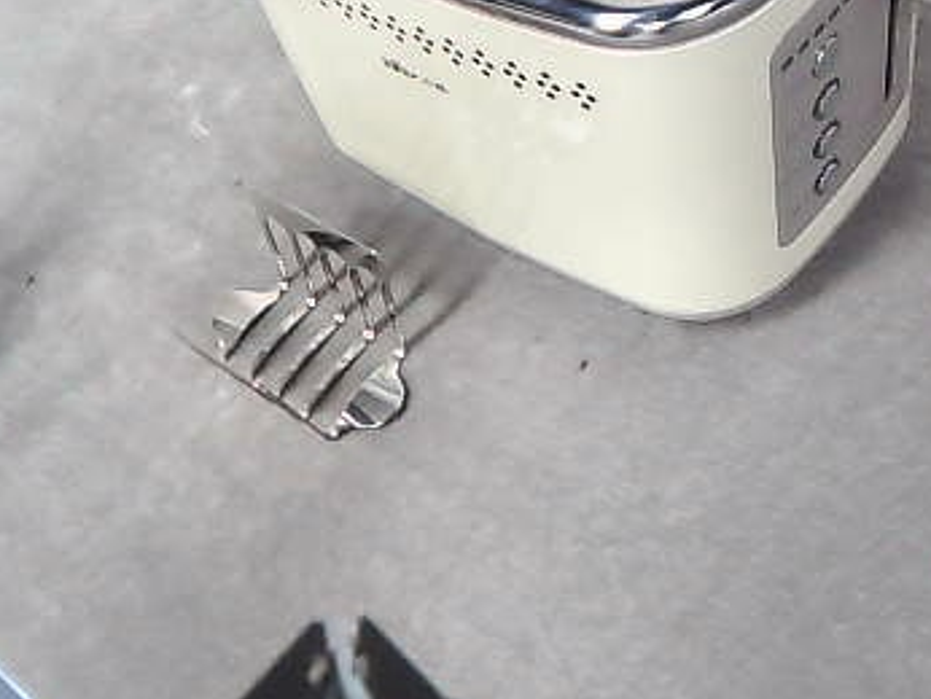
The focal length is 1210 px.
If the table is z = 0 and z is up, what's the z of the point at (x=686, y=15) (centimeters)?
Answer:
17.5 centimetres.
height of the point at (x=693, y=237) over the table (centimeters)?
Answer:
7.4 centimetres.
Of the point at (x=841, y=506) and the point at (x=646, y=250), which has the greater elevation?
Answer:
The point at (x=646, y=250).
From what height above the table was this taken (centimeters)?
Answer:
44.3 centimetres.
